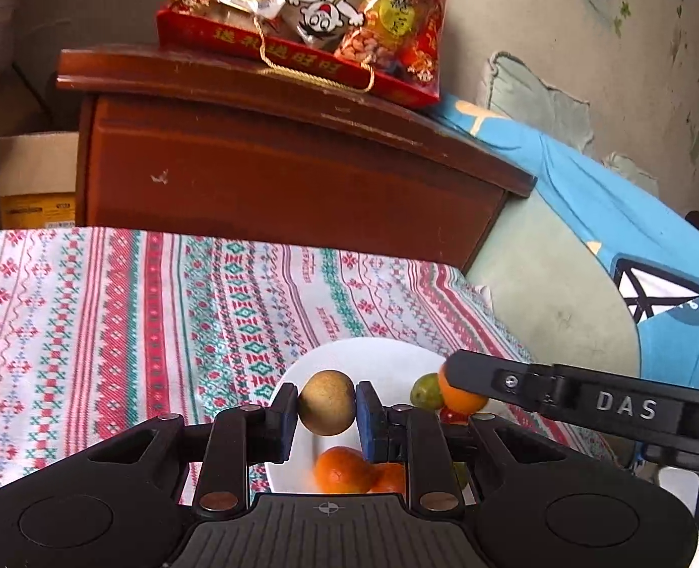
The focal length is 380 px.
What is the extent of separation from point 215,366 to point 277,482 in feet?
0.30

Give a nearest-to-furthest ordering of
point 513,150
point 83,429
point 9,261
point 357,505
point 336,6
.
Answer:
1. point 357,505
2. point 83,429
3. point 9,261
4. point 336,6
5. point 513,150

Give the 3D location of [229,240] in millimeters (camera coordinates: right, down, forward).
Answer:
(-102, -38, 309)

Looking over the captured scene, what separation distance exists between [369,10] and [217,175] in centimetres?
32.1

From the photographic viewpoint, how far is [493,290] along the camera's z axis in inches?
18.15

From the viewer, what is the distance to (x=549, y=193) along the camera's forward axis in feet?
1.30

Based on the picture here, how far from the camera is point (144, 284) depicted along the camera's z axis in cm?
25.7

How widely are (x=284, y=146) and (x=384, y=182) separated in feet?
0.35

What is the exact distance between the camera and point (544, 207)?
0.40 m

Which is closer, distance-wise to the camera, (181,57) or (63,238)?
(181,57)

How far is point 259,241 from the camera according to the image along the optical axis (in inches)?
13.32

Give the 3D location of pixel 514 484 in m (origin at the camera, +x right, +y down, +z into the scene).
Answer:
(0.033, 0.039, 0.061)

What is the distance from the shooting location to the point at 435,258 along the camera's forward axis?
0.45 m

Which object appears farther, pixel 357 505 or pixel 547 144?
pixel 547 144

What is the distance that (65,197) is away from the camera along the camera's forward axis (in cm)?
33.7

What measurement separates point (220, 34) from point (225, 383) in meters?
0.42

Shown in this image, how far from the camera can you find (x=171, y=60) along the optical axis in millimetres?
204

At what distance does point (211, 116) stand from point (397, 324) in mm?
242

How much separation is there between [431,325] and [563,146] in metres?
0.28

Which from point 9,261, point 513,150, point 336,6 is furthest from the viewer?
point 513,150

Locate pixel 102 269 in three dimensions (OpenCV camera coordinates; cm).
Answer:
(-19.0, -1.3, 24.5)

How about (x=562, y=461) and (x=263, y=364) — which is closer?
(x=562, y=461)

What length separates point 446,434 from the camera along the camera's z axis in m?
0.09
